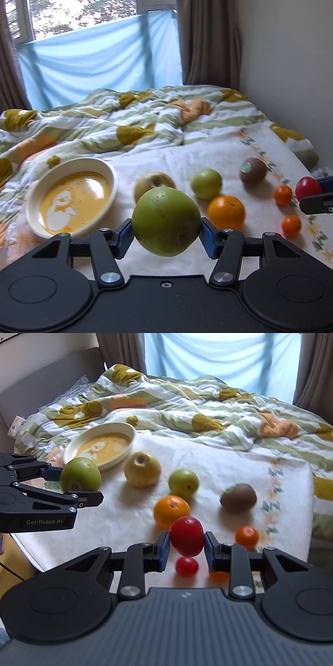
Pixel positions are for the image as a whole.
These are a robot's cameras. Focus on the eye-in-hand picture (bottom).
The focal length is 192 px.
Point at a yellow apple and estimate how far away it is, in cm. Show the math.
Location: (142, 470)
Opposite edges: (123, 470), (161, 470)
Span in the image = 161 − 123 = 38 px
Actual span ≈ 7.0 cm
Depth = focal length × actual span / span in the image = 192 × 7.0 / 38 = 35.4 cm
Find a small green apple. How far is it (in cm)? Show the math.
Location: (183, 483)
Opposite edges: (170, 476), (196, 491)
Span in the image = √((196 − 170)² + (491 − 476)²) = 30 px
Actual span ≈ 5.2 cm
Depth = focal length × actual span / span in the image = 192 × 5.2 / 30 = 33.3 cm
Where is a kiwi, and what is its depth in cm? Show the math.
Location: (238, 497)
Opposite edges: (221, 505), (256, 493)
Span in the image = √((256 − 221)² + (505 − 493)²) = 37 px
Actual span ≈ 6.1 cm
Depth = focal length × actual span / span in the image = 192 × 6.1 / 37 = 31.7 cm
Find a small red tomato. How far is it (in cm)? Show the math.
Location: (186, 567)
Opposite edges: (175, 566), (199, 568)
Span in the image = √((199 − 175)² + (568 − 566)²) = 24 px
Actual span ≈ 3.2 cm
Depth = focal length × actual span / span in the image = 192 × 3.2 / 24 = 25.6 cm
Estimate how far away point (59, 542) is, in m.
0.283
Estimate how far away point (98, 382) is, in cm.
104.5
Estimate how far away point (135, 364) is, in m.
1.345
